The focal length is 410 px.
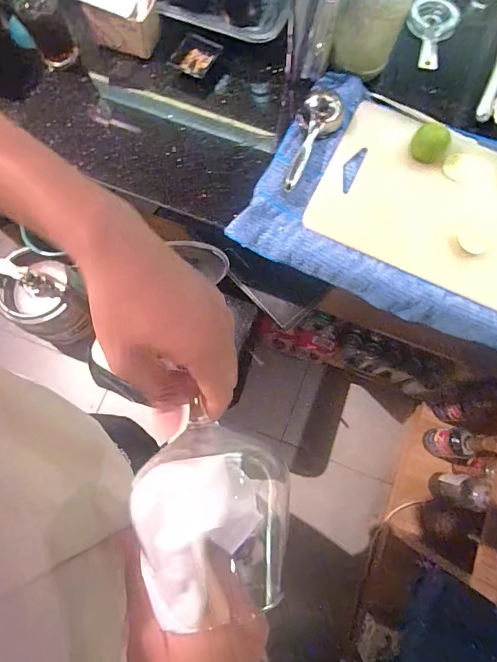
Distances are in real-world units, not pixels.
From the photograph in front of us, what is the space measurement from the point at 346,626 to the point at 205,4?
151.5cm

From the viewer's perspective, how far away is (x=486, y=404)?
3.413 ft

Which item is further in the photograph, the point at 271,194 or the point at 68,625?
the point at 271,194

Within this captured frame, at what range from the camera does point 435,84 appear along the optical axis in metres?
0.68

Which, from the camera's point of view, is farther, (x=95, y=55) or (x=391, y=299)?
(x=95, y=55)

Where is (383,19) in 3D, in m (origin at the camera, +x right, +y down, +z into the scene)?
(0.194, -0.450, 0.587)

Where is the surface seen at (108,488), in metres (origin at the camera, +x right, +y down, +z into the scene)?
(-0.131, 0.148, 0.381)

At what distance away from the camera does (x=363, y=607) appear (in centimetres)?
116.3

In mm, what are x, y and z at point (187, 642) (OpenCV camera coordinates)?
(-33, 170, 222)

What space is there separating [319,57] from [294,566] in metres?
1.37

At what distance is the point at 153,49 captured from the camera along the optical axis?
0.68 metres

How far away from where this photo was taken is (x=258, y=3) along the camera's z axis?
68.8cm

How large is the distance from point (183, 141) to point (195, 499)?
3.343 feet

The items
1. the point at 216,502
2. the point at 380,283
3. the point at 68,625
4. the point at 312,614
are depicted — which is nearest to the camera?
the point at 216,502

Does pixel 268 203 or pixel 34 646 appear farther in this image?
pixel 268 203

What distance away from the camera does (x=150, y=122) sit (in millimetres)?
1009

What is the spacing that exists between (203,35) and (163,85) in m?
0.11

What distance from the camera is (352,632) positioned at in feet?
3.76

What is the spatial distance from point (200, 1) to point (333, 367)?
94.7 cm

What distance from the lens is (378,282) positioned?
0.60 m

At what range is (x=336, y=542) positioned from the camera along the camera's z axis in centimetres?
129.3

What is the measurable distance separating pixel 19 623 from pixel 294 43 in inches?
29.94

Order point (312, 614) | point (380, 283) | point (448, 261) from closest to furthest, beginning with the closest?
point (380, 283) → point (448, 261) → point (312, 614)
